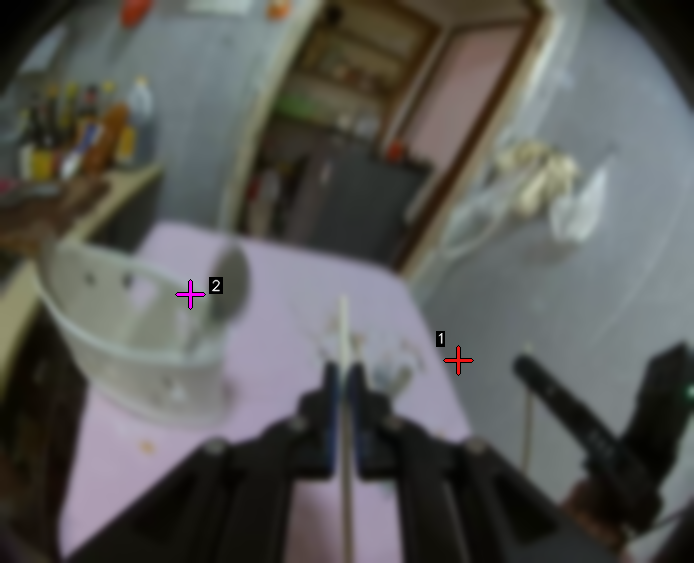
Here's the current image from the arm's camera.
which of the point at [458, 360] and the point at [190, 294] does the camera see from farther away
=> the point at [458, 360]
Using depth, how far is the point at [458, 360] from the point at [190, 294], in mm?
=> roughly 920 mm
